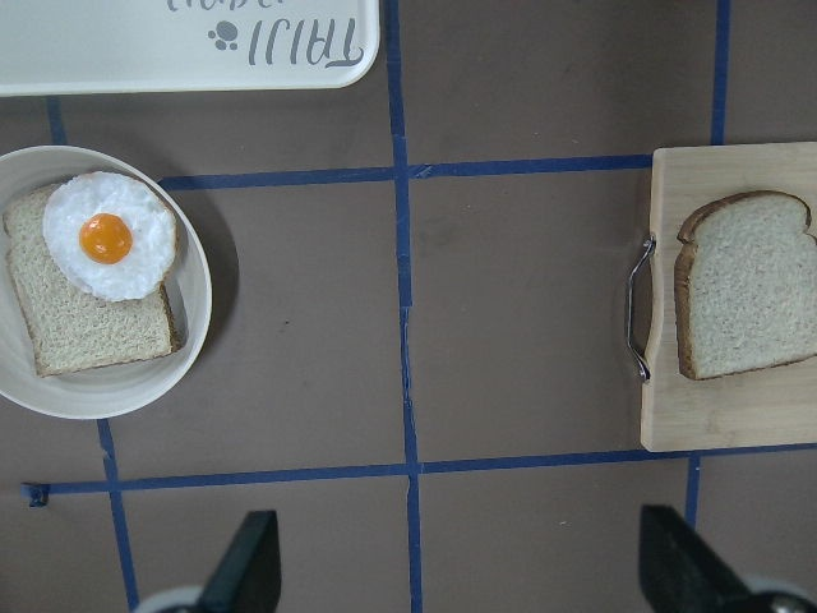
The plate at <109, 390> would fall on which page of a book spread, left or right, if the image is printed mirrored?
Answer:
right
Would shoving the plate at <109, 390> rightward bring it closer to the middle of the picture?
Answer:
yes
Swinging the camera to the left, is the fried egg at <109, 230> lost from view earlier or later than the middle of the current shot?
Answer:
later
